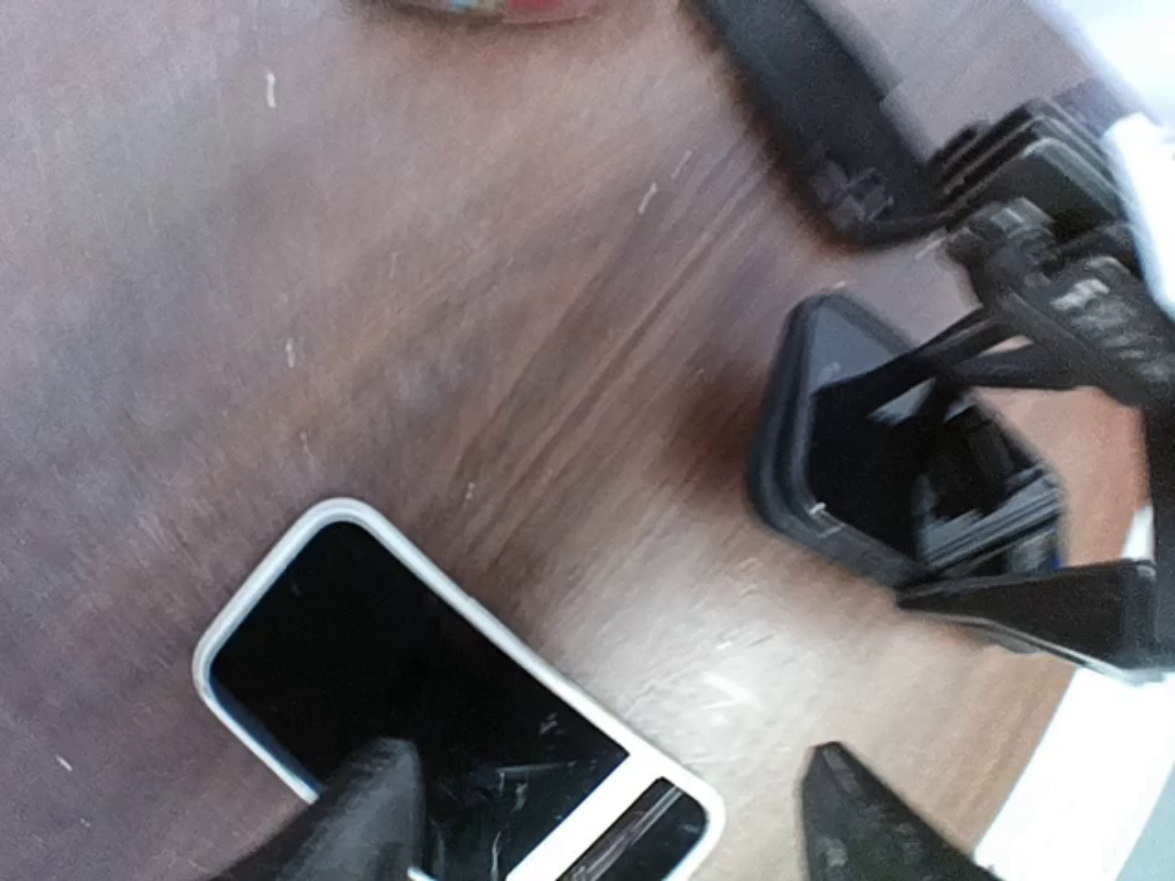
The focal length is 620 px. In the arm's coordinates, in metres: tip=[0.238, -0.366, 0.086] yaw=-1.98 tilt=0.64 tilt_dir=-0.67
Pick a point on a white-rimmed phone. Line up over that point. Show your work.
White-rimmed phone: pixel (349, 643)
Going straight down, the gripper lands at: (563, 699)
Gap right in the picture: about -0.057 m
Gap up in the picture: about 0.014 m
Picture right, in the arm's axes = (cos(yaw), sin(yaw)) = (cos(-1.98), sin(-1.98)) = (-0.398, -0.917)
Picture up, in the arm's axes = (-sin(yaw), cos(yaw)) = (0.917, -0.398)
Move = gap right * picture right + gap up * picture up = -0.057 * (-0.398, -0.917) + 0.014 * (0.917, -0.398) = (0.036, 0.047) m
Goal = tip + move = (0.238, -0.366) + (0.036, 0.047) = (0.274, -0.319) m
Length of the move = sqrt(0.036^2 + 0.047^2) = 0.059 m
Lined up before the move (within 0.02 m)? 0.059 >= 0.02, so no
